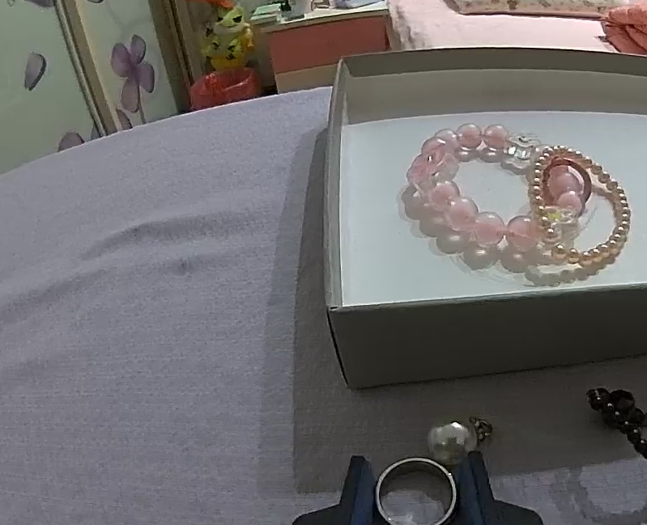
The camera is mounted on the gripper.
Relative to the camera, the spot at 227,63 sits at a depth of 74.2 inches.
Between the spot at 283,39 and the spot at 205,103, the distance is 14.4 inches.
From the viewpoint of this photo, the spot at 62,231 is 10.0 inches away.
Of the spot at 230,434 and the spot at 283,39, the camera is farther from the spot at 283,39.
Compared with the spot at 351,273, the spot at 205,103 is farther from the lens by 63.2 inches.
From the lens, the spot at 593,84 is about 10.4 inches away.
